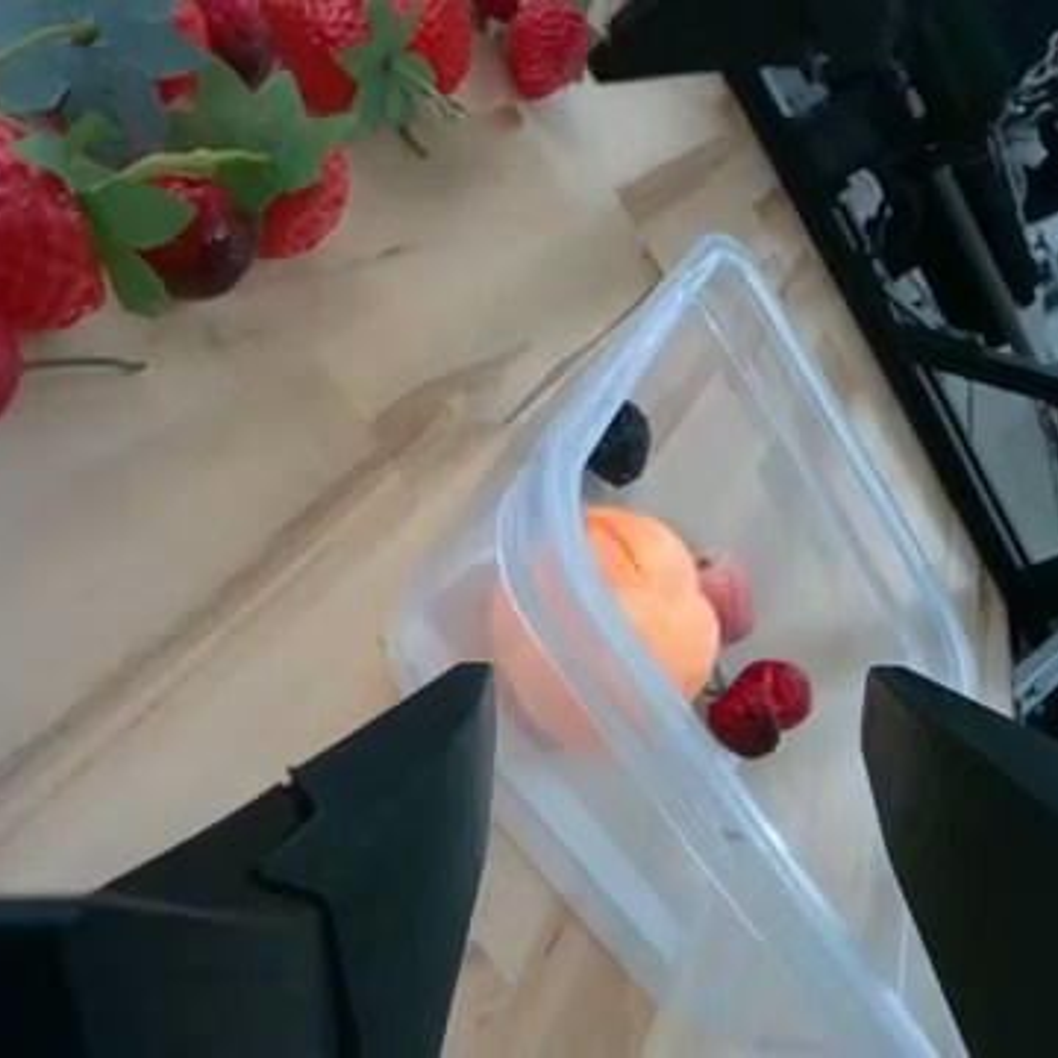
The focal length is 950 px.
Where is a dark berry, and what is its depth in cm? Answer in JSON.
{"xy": [198, 263], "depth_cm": 17.7}
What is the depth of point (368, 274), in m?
0.24
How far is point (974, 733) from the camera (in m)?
0.09
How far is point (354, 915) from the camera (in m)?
0.06
